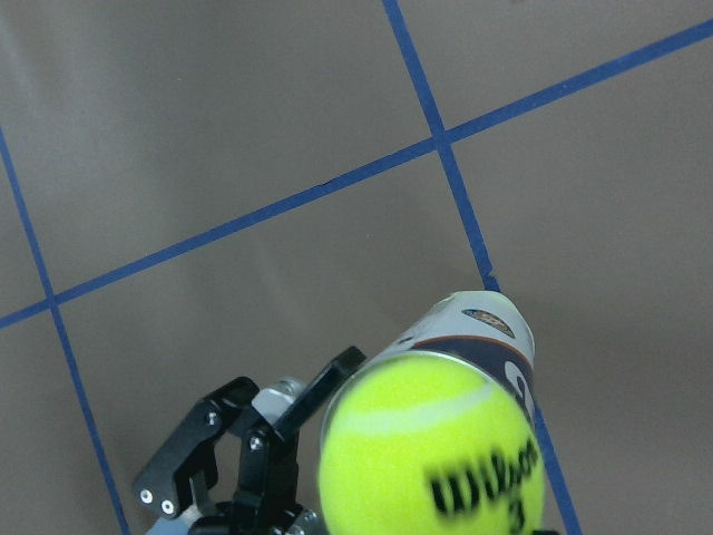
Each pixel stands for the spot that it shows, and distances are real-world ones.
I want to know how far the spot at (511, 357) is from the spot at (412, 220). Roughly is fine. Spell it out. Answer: seven inches
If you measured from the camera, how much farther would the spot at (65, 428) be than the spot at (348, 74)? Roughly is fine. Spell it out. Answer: five inches
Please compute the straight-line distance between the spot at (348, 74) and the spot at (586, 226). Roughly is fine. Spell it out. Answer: eight inches
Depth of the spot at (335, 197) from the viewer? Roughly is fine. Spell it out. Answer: sixteen inches
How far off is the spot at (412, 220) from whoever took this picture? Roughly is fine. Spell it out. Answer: fifteen inches
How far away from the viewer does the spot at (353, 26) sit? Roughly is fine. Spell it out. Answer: fifteen inches
